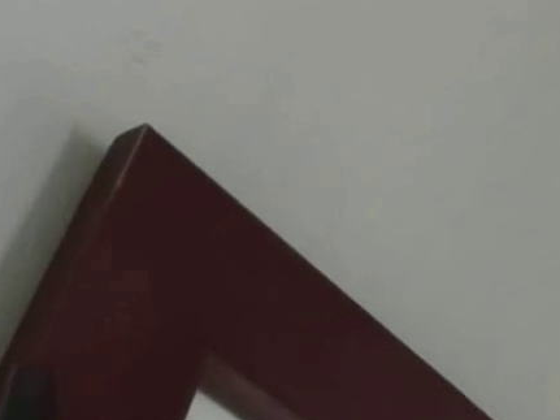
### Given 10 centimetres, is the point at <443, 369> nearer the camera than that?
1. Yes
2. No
2.

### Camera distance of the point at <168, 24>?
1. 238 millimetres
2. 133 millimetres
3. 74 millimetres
1.

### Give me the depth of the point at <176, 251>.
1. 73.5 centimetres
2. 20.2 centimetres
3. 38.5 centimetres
2.

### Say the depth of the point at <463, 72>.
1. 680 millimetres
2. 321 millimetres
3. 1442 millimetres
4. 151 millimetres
2.

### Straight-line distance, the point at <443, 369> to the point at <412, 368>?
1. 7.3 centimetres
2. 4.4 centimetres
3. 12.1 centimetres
2.

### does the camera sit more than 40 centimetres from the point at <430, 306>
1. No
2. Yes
1.

